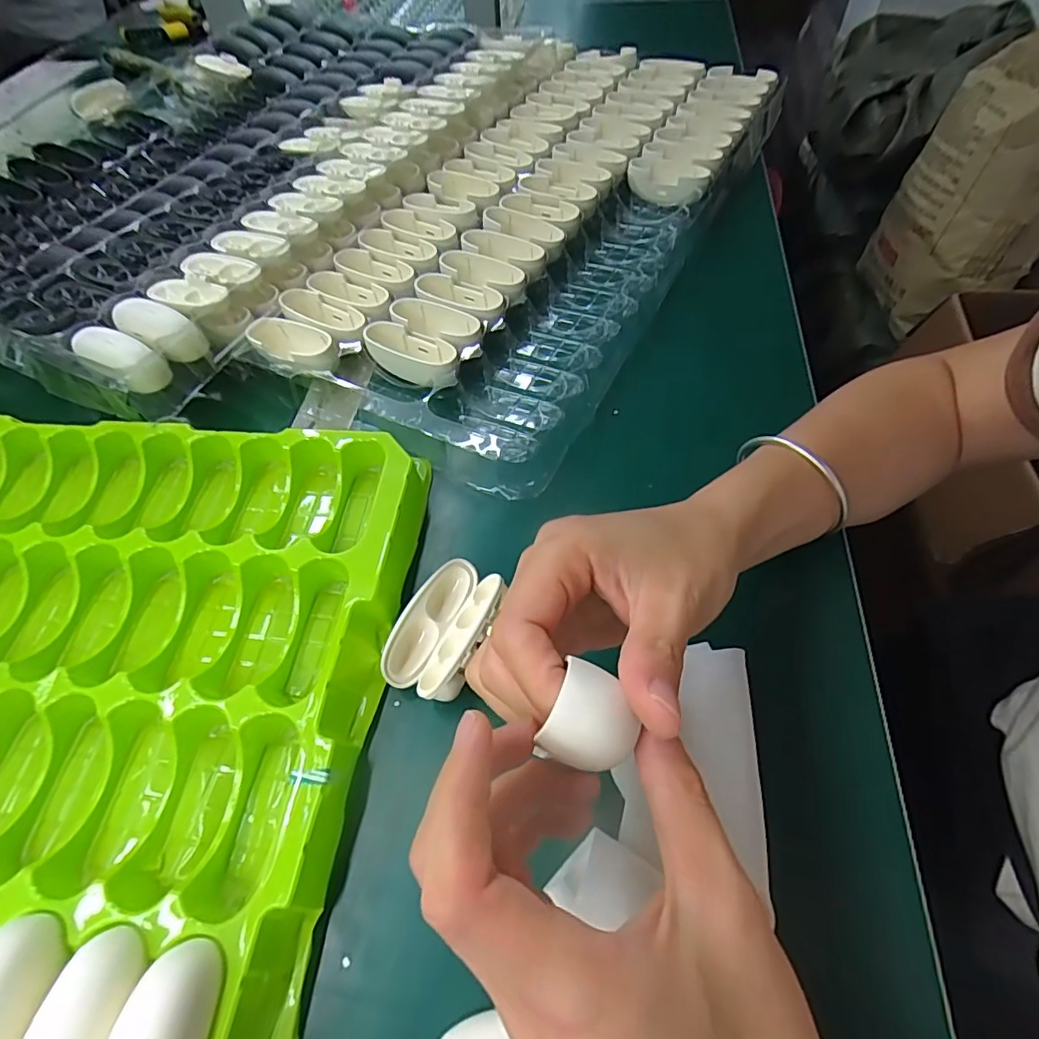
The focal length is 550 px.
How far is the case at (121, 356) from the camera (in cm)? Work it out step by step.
Opposite edges: (79, 330), (167, 386)
Physical span ≈ 6.4 cm
Span in pixels = √((167 − 79)² + (386 − 330)²) = 104 px
Depth = focal length × physical span / span in pixels = 550 × 6.4 / 104 = 33.8 cm
